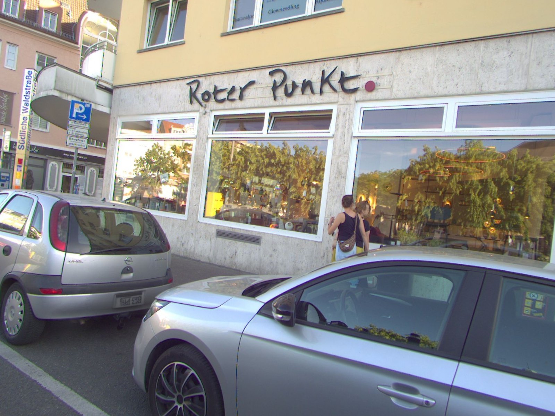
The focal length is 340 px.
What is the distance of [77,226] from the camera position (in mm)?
3405

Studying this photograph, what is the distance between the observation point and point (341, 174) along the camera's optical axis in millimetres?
6472

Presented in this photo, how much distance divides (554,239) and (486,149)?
181 cm

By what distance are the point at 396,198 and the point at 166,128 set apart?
8.00 meters

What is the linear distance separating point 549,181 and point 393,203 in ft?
15.2

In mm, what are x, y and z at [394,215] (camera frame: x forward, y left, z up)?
(11164, -3842, -236)

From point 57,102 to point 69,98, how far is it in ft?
2.23

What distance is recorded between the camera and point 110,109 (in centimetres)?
1037

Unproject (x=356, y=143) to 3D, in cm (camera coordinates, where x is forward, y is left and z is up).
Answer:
(642, -147, 117)

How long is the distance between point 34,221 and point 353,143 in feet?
16.5

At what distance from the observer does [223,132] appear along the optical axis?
805 centimetres

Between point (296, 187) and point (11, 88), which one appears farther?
point (11, 88)

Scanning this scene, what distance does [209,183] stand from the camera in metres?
8.34

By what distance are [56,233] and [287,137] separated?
15.7 ft

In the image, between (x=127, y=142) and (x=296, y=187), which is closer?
(x=127, y=142)

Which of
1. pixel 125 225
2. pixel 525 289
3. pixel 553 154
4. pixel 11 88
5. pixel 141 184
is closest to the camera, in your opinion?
pixel 525 289

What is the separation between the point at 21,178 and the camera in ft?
51.2

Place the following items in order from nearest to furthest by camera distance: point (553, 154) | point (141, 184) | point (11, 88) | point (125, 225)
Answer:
point (125, 225)
point (553, 154)
point (141, 184)
point (11, 88)

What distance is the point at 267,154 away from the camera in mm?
16251

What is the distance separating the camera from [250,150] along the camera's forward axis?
51.5 ft

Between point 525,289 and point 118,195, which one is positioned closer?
point 525,289

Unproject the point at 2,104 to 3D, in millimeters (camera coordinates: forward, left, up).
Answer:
(22380, 17796, 6411)

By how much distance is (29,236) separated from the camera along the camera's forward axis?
3.37 metres
